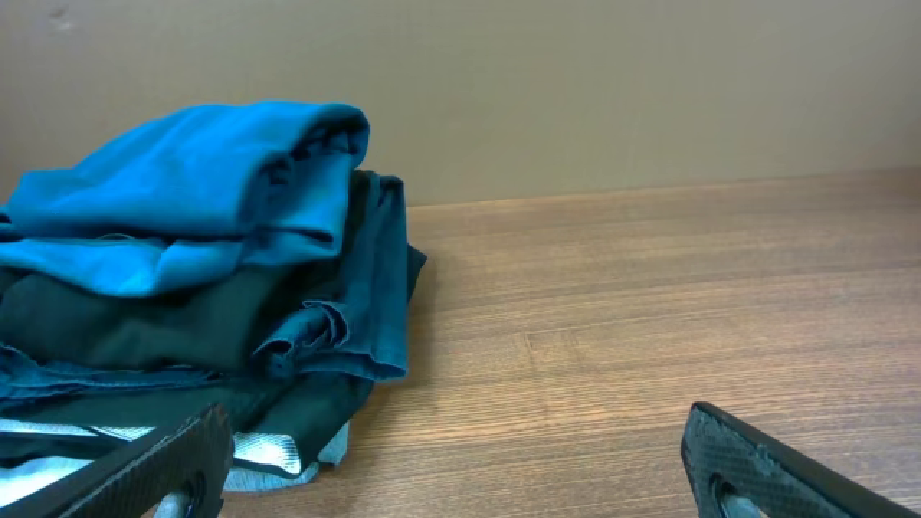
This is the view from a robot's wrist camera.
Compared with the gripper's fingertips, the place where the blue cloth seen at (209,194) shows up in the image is higher.
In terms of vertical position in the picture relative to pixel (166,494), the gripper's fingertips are further up.
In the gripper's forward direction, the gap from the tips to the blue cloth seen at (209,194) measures 0.19 meters.
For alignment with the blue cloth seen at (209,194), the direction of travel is left.
